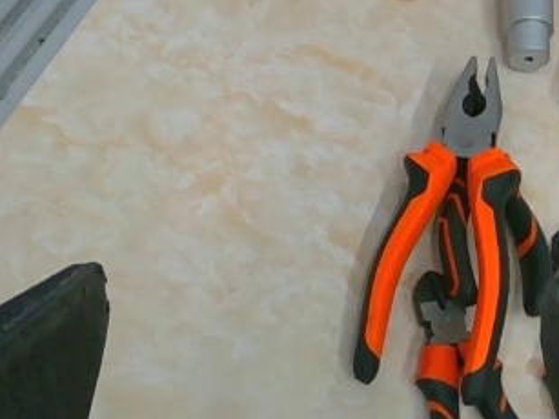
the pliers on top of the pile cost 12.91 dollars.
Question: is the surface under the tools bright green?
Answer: no, it's cream

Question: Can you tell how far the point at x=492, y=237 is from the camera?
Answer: 38.3 cm.

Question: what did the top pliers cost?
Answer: 12.91 dollars

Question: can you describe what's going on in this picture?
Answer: some hand tools with orange and black grips are lying in a pile on the right side of a cream, marbled surface. there's a silver cylindrical piece at the top right and a grey metal strip in the top left corner. dark shapes poke in at the lower left and right edges, probably the gripper's fingers.

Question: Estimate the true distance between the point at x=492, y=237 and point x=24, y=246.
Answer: 23.2 cm.

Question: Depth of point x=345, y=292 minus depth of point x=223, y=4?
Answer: -7.3 cm.

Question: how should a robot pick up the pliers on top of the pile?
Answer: grip them around both handles together and lift slowly so they don't snag the tools underneath.

